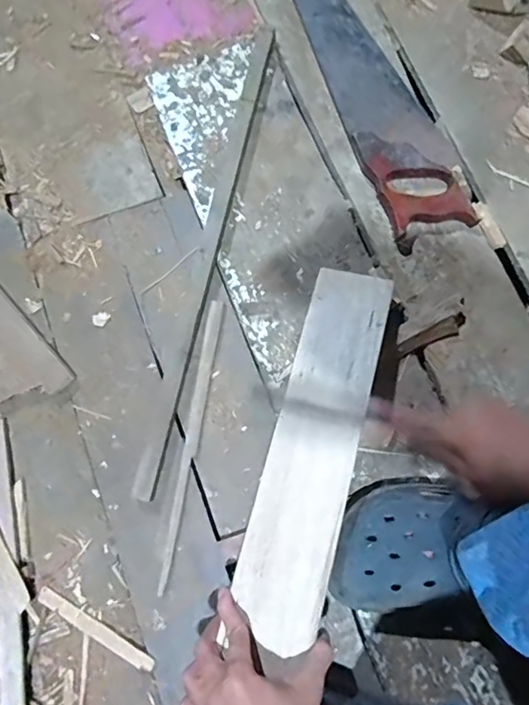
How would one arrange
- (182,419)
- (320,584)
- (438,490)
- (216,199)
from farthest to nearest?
1. (216,199)
2. (182,419)
3. (438,490)
4. (320,584)

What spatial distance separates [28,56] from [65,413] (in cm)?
50.0

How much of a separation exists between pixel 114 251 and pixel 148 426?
0.22 m

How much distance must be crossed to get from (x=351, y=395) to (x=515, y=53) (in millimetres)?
518

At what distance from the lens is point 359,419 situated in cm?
50.4

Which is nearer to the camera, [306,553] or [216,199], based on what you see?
[306,553]

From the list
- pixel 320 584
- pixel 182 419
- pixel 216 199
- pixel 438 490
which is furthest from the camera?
pixel 216 199

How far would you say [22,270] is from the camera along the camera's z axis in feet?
2.02

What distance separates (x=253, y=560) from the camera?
46.7 cm

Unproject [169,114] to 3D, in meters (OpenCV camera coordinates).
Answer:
(-0.125, -0.314, 0.671)

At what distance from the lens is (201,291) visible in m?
0.61

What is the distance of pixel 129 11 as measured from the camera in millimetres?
716

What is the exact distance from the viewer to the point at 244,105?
25.96 inches

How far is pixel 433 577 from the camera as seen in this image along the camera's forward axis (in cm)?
46.2

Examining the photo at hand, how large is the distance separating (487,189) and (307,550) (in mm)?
481

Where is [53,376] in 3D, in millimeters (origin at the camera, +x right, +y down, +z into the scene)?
(-241, 28, 581)

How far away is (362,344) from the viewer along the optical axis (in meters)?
0.54

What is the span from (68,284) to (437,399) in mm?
455

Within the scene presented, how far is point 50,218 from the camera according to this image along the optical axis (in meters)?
0.64

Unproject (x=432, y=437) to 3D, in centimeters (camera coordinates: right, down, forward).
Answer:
(15.2, 7.7, 46.0)

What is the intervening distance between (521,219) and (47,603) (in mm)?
692

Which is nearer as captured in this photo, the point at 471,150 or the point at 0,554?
the point at 0,554

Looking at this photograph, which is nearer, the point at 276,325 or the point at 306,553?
the point at 306,553
